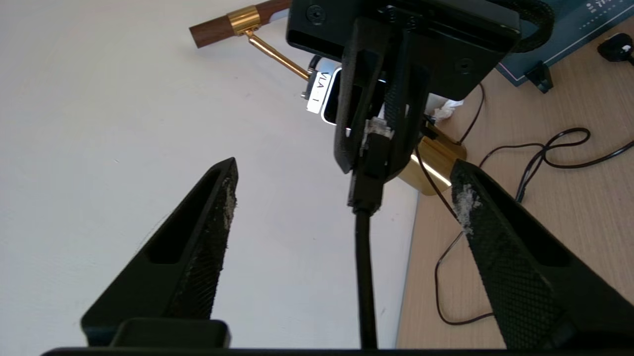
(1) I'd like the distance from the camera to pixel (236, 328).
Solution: 39.9 cm.
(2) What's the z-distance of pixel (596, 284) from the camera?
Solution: 7.1 cm.
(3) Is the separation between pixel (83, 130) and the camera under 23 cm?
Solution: No.
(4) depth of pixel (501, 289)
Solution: 8.9 cm.
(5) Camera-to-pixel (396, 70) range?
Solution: 15.5 cm.
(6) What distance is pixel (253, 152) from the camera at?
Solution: 53.1 cm.
